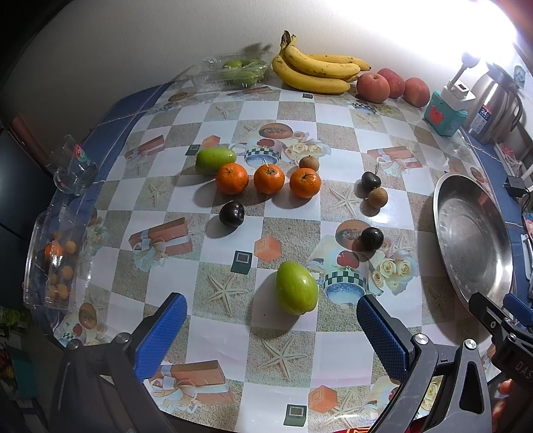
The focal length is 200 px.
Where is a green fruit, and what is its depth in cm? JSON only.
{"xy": [296, 287], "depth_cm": 17.3}
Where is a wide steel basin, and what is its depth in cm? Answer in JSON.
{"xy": [443, 190], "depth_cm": 22.1}
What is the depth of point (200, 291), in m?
0.210
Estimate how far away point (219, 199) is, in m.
0.254
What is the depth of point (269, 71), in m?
0.356
